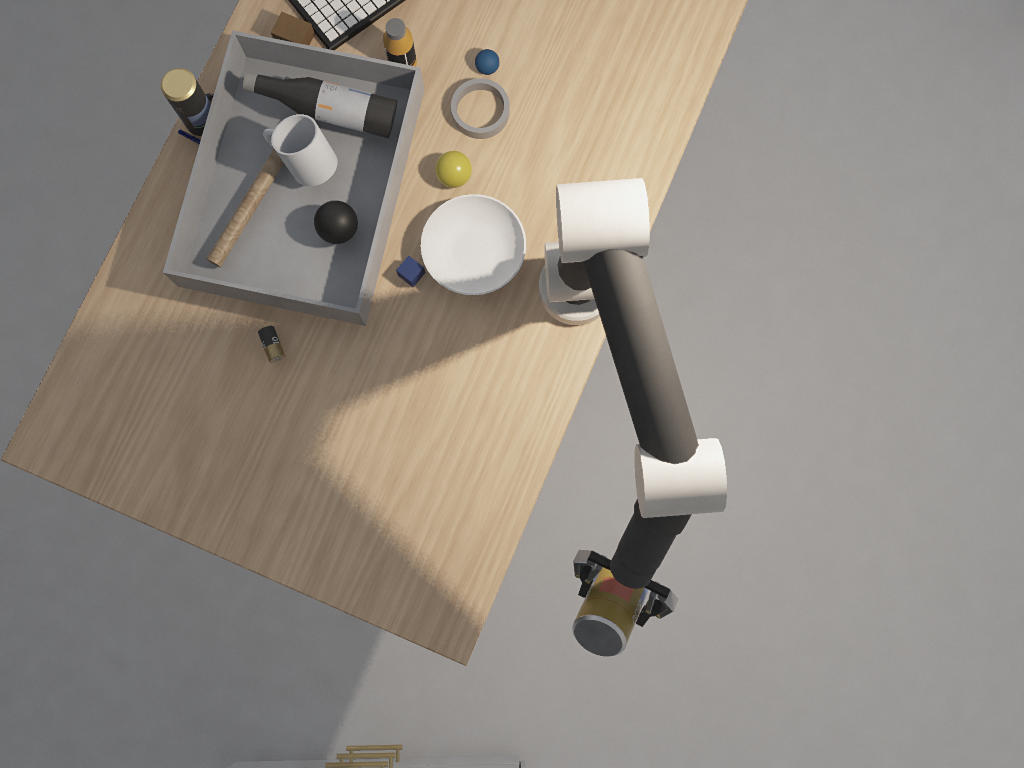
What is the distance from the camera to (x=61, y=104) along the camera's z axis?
275.1 centimetres

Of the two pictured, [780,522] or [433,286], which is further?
[780,522]

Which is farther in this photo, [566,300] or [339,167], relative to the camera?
[339,167]

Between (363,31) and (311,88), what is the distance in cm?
18.5

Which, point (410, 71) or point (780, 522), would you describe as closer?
point (410, 71)

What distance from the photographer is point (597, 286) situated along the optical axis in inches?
48.99

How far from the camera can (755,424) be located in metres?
2.58

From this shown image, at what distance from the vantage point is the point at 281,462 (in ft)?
5.50

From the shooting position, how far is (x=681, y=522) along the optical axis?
4.362 ft

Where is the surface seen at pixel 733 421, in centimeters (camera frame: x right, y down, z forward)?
(51.3, 8.7, 258.6)

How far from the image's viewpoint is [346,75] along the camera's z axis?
1.79 meters

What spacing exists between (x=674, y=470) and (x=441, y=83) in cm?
83.4

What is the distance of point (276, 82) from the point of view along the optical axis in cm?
170.3

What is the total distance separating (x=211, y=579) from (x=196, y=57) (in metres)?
1.28

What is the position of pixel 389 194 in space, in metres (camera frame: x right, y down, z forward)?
(-0.185, -0.286, 1.687)

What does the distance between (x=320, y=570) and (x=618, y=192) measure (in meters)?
0.76

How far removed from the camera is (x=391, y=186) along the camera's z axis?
168.9cm

